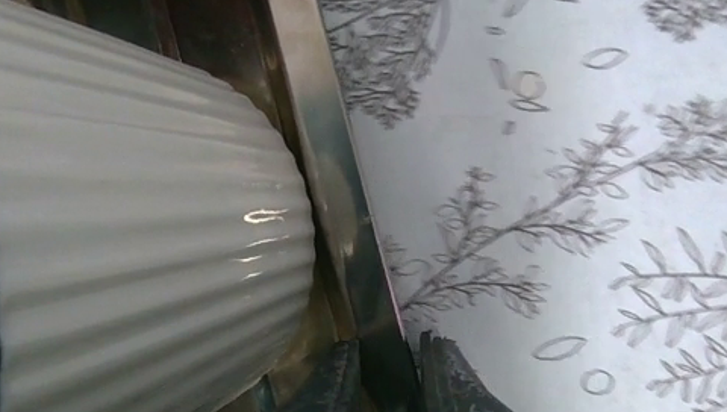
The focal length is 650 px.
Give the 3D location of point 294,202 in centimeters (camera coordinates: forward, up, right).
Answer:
(13.9, 0.1, -1.4)

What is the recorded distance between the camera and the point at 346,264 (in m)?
0.141

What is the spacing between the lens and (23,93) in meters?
0.090

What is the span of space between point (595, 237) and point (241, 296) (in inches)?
2.95

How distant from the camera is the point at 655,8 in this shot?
0.435ft

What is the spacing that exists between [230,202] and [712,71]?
0.323 ft

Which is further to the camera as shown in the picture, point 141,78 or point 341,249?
point 341,249

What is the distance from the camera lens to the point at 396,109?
0.493 ft

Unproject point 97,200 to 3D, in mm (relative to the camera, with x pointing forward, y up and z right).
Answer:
(91, 1, -36)

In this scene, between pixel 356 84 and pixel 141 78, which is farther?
pixel 356 84

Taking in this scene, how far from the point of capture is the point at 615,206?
0.446 feet

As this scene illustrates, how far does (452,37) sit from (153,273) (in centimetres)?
8.4

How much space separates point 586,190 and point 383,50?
0.055 meters

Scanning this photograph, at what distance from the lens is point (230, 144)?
0.126m

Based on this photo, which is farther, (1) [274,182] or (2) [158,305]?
(1) [274,182]

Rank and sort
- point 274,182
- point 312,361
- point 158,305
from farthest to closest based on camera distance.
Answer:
point 312,361 → point 274,182 → point 158,305

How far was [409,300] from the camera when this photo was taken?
151 mm

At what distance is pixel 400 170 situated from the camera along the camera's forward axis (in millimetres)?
150

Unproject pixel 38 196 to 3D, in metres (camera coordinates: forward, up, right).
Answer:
(0.083, 0.001, -0.040)

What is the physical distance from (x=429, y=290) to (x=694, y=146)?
64 millimetres

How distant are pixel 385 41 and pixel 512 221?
0.162 ft

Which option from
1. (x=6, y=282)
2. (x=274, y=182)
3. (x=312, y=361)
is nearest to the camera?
(x=6, y=282)

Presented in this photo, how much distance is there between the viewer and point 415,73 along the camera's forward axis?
0.487 feet
